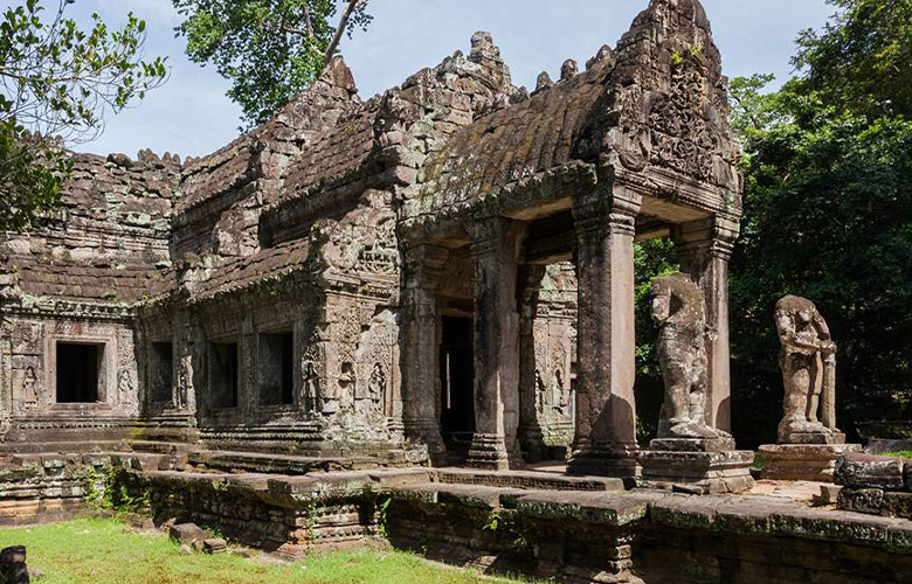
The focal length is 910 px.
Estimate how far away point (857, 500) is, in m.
7.30
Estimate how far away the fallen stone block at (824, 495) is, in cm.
787.9
